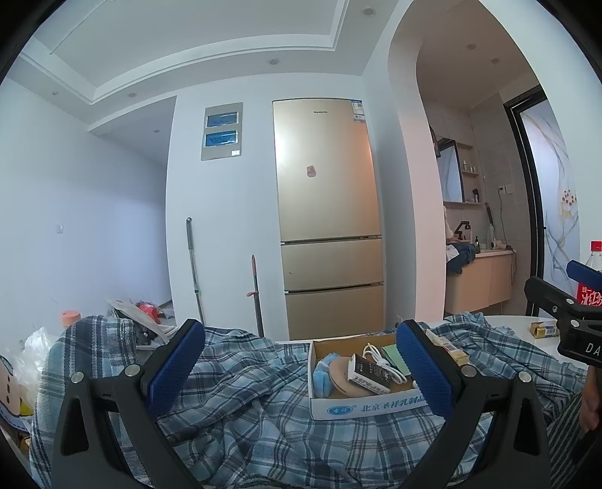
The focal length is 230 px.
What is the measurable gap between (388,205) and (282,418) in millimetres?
1614

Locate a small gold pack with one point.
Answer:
[543, 330]

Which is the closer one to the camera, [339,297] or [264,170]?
[339,297]

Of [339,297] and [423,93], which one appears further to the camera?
[423,93]

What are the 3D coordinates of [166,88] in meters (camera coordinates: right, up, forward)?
(-1.261, 1.548, 1.465)

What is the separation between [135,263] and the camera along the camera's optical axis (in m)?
2.642

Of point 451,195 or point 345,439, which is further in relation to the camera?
point 451,195

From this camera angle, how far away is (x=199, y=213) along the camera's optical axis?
161.6cm

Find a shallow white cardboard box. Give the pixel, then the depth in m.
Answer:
[361, 408], 0.234 m

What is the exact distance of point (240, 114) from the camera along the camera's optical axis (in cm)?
158.8

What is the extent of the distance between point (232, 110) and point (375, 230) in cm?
148.2

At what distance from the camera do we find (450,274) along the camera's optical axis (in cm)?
132.1

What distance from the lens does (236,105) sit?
1.580 m

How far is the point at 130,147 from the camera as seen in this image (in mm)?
2325

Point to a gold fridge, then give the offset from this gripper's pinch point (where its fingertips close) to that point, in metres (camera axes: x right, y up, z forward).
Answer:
(327, 218), offset (0.133, 0.210, 1.016)

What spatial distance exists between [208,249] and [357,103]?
1.425m

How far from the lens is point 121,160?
224.3 centimetres

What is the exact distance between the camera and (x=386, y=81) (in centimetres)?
123.2

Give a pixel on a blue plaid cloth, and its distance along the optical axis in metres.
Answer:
[244,406], 0.258 metres

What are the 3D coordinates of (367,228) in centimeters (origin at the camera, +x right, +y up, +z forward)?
(34.1, 12.8, 115.9)

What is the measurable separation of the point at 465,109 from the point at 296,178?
2192mm
